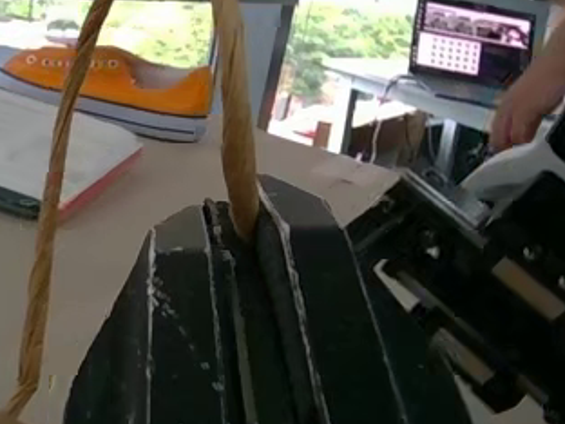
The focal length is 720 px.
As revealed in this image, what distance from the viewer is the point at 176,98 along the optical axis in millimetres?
724

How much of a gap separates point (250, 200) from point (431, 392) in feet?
0.090

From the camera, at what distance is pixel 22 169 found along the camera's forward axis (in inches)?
20.13

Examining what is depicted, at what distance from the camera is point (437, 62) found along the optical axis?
1.555 meters

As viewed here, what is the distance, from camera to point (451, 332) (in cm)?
20.7

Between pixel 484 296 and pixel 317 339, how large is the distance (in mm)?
144

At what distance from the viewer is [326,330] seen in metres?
0.065

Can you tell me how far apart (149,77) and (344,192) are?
23.6cm

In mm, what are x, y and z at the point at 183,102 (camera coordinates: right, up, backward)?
(-100, 112, -724)

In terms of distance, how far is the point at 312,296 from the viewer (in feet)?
0.223

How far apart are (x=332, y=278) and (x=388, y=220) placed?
13.9 cm

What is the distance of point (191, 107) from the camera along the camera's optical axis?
0.723 meters

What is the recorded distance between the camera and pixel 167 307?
0.217ft

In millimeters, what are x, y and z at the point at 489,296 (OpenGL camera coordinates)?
(53, -22, -199)

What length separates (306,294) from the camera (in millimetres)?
68

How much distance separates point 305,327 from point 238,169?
0.021 meters

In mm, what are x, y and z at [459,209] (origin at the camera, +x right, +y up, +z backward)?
(46, 1, -199)
